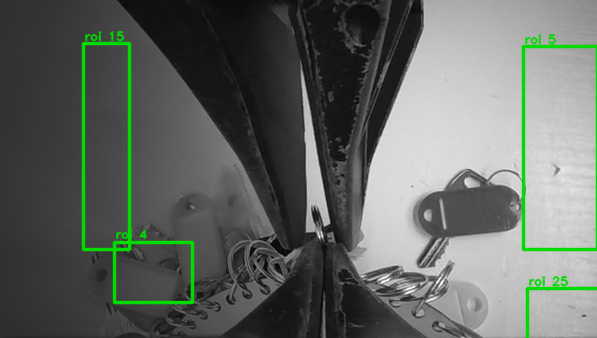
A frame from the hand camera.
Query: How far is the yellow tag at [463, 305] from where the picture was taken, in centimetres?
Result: About 20.7 centimeters.
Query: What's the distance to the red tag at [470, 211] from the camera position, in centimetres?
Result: I'd estimate 21.7 centimeters.
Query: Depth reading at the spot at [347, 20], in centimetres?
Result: The depth is 9.3 centimeters.
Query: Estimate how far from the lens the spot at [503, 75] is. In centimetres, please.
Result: The depth is 24.1 centimeters.
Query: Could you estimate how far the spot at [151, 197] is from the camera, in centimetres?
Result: 24.7 centimeters.
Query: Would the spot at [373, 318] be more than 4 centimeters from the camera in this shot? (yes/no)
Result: Yes
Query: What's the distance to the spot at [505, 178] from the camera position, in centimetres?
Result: About 22.5 centimeters.
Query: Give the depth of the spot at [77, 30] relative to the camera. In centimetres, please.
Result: The camera is 28.2 centimeters from the spot at [77, 30].
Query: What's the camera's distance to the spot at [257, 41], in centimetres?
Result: About 12.6 centimeters from the camera.
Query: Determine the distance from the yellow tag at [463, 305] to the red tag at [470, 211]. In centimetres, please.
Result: Approximately 4.3 centimeters.
